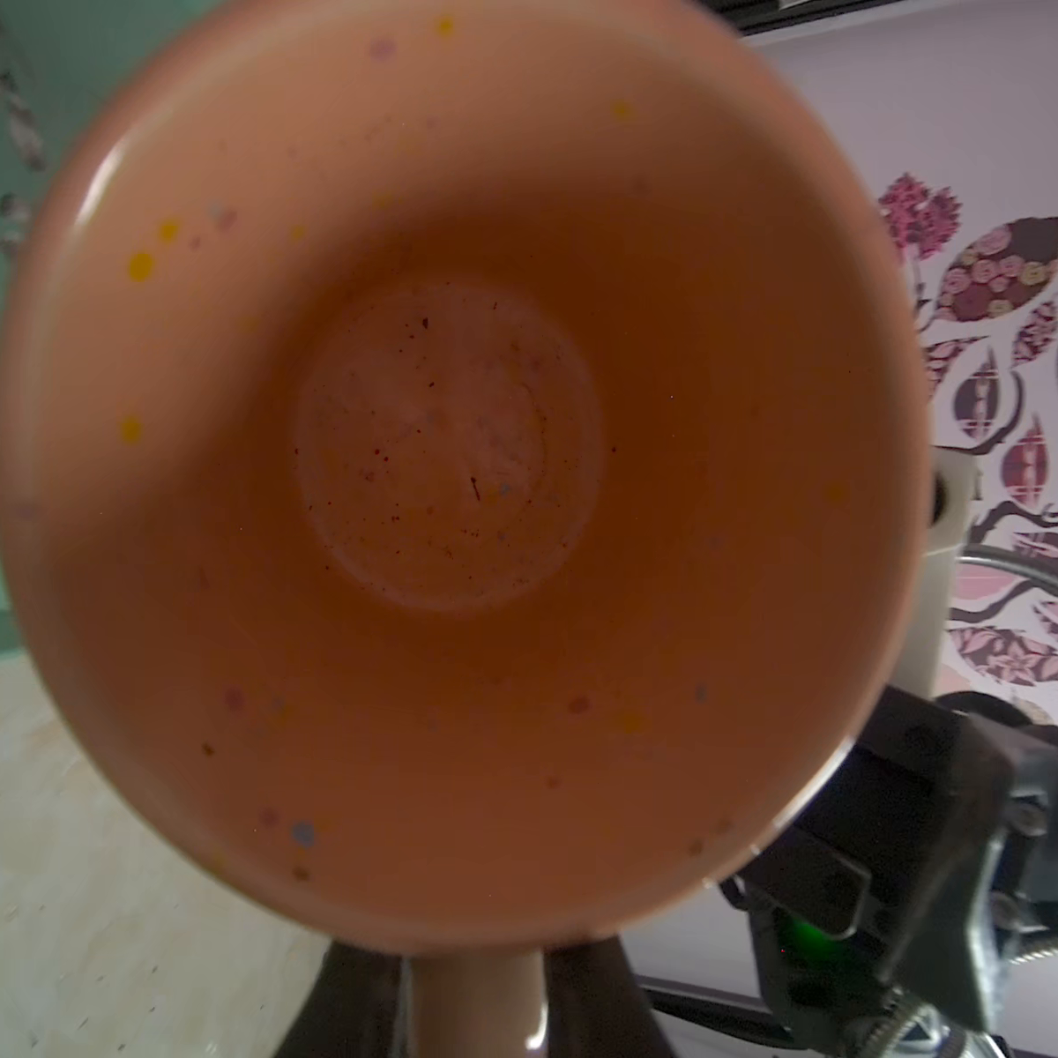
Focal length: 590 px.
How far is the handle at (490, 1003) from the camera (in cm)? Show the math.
Real size ≈ 1.4 cm
Edge pixels: (409, 1003), (546, 1003)
Size in pixels = 546 - 409 = 137 px
Depth = focal length · real size / size in pixels = 590 · 1.4 / 137 = 6.0 cm
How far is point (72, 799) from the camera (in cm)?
24.1
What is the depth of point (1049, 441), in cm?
56.9
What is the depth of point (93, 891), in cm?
24.9
